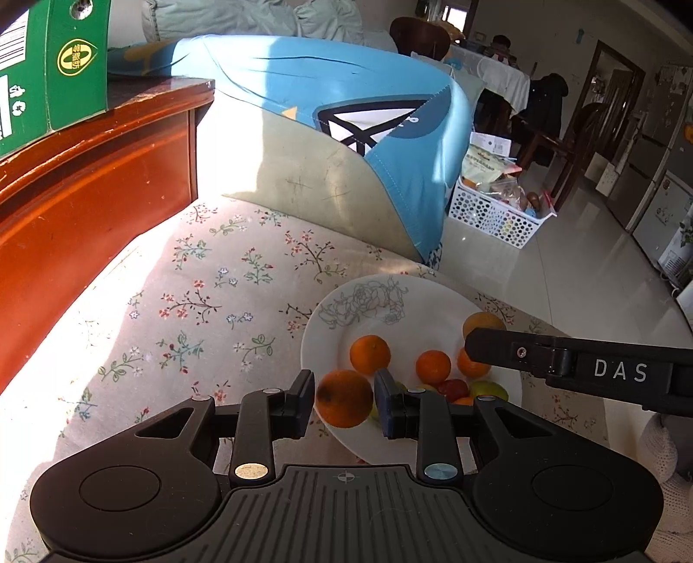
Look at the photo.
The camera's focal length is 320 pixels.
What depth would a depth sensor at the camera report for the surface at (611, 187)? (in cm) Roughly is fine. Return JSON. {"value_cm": 242}
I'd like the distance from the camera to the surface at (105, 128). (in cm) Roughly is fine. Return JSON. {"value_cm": 19}
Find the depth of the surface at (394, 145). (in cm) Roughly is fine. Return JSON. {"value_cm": 29}
